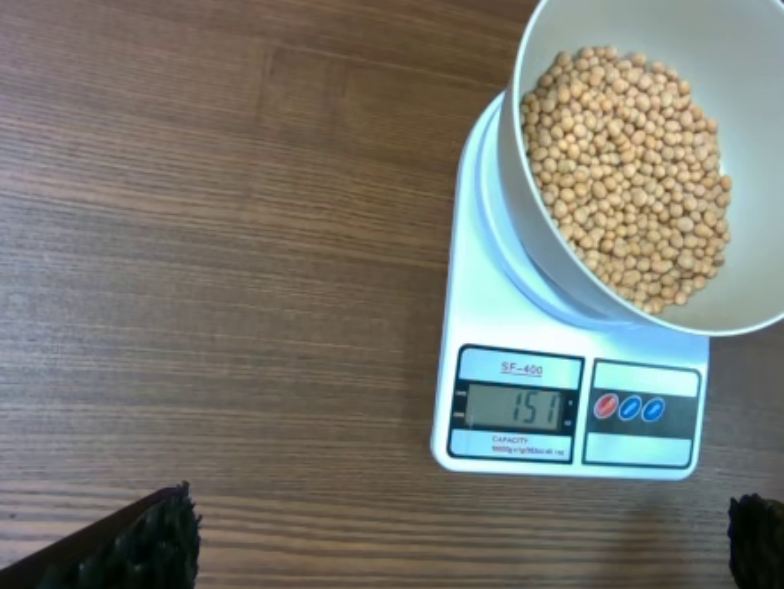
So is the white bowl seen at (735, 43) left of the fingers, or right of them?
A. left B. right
B
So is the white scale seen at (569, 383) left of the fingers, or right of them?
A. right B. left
A
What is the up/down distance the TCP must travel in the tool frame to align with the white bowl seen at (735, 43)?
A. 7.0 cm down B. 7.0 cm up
B
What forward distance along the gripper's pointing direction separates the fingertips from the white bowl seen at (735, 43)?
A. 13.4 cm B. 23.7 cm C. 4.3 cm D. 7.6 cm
B
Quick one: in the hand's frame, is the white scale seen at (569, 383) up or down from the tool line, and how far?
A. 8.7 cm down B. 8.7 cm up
A
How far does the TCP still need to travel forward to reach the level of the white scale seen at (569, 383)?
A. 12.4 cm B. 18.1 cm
B
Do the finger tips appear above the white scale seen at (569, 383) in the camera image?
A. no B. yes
A
